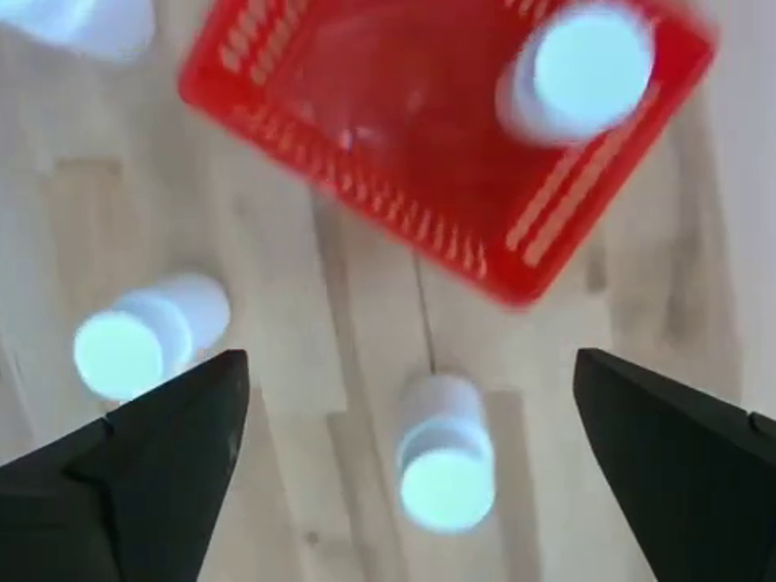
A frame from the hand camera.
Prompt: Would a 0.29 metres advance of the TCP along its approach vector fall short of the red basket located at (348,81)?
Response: no

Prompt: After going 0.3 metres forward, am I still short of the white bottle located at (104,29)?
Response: no

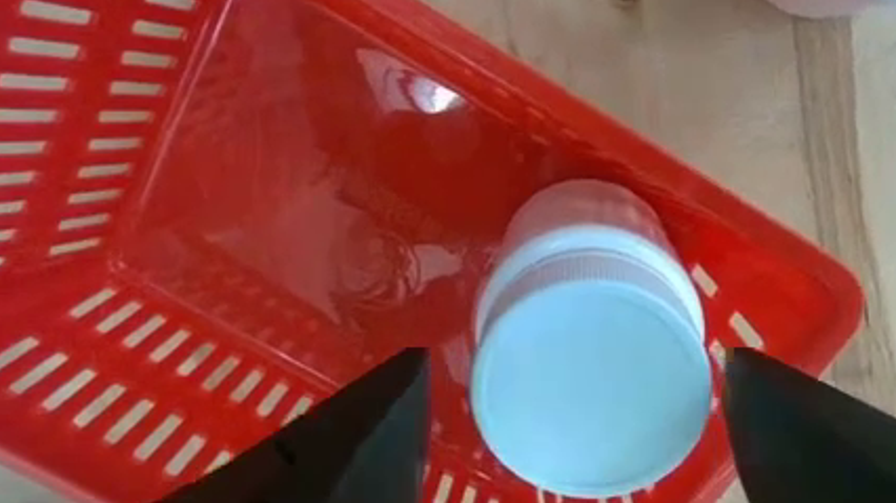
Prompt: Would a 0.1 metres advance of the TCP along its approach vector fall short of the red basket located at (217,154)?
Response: no

